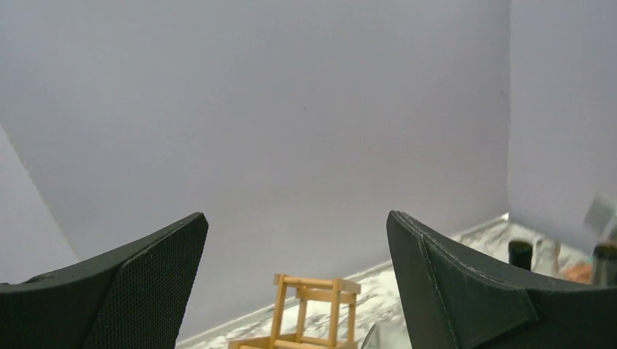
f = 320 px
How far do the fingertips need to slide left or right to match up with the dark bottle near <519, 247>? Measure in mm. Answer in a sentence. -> Relative to the jaws, the side-to-side position of the dark bottle near <519, 247> is 299 mm to the right.
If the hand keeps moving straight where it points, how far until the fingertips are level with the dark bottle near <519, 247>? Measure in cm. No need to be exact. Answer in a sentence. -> For the fingertips to be even with the dark bottle near <519, 247>, the arm must advance 12 cm.
